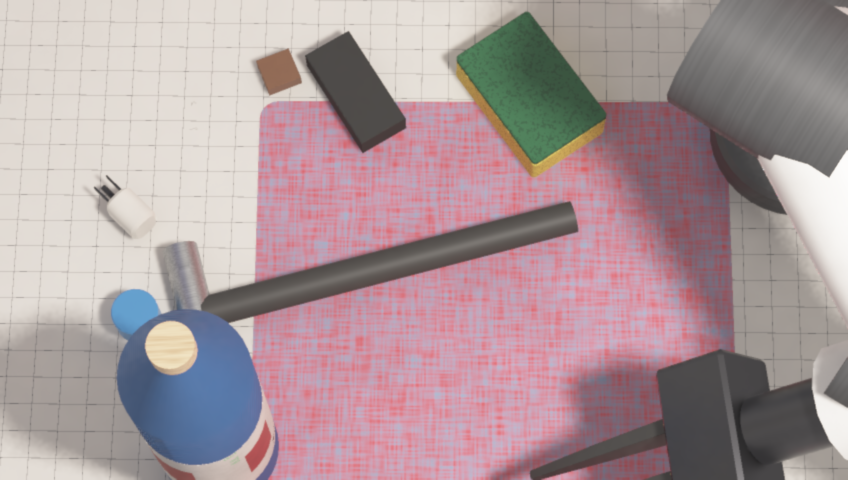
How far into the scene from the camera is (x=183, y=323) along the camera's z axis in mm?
1382

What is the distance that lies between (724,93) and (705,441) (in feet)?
0.789

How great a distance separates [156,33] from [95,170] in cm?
12.2

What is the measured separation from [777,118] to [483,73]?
1.393 feet

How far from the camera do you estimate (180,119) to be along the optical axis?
1709mm

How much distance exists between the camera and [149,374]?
1.363 meters

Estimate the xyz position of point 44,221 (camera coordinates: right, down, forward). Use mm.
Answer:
(-293, -14, 1685)

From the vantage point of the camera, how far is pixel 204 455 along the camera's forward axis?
144.4cm

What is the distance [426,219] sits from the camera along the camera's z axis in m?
1.682

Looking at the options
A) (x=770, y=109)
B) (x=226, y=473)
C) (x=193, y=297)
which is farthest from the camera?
(x=193, y=297)

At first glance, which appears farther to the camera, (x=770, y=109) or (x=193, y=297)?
(x=193, y=297)

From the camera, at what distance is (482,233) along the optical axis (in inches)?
65.04

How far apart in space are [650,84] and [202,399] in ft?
1.690

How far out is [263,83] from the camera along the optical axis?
171.7 centimetres

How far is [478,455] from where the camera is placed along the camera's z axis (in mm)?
1628

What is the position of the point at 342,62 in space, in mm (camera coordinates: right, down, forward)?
(-63, -138, 1695)

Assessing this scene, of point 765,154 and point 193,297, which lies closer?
point 765,154
